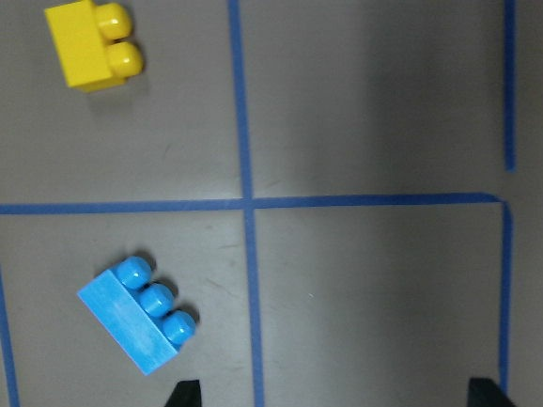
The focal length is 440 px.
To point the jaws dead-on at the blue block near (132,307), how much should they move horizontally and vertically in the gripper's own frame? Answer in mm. 159 mm to the left / 35 mm down
